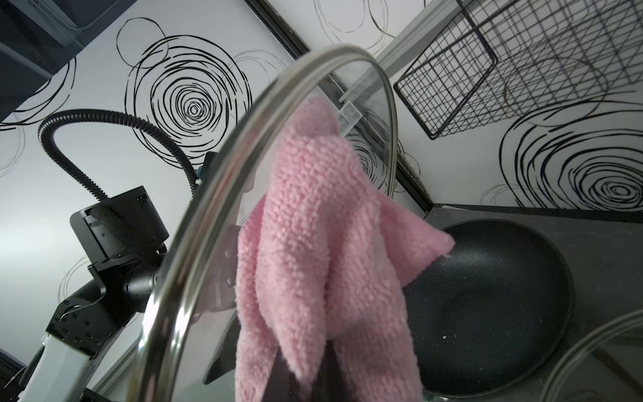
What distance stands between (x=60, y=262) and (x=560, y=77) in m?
1.03

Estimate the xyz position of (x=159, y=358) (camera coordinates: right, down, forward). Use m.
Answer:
(-0.043, 0.039, 0.063)

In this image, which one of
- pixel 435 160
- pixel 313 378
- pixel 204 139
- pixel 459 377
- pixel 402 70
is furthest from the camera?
pixel 435 160

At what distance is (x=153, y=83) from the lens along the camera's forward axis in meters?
0.62

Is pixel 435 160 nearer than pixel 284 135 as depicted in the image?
No

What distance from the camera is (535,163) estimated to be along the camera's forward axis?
1.676ft

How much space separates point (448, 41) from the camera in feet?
1.41

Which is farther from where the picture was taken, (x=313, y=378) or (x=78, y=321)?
(x=78, y=321)

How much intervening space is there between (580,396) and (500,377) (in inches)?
4.90

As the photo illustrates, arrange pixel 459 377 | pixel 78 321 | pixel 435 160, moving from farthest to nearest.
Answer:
pixel 435 160 > pixel 459 377 > pixel 78 321

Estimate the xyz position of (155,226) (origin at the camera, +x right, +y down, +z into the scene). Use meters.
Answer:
(-0.173, 0.025, 0.250)

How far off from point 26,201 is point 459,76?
0.94 meters

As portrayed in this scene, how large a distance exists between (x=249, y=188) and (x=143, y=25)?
801 mm

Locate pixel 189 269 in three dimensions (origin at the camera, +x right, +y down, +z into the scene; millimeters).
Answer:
(-37, 18, 67)

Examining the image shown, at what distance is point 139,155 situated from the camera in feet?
2.01

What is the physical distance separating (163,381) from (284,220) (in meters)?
0.05

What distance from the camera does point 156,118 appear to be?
625 millimetres

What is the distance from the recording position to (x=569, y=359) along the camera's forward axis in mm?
276

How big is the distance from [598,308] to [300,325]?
0.50m

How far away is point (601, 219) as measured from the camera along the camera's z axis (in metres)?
0.45

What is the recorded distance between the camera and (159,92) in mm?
626

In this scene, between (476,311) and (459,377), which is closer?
(459,377)

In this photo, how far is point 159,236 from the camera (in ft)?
0.82
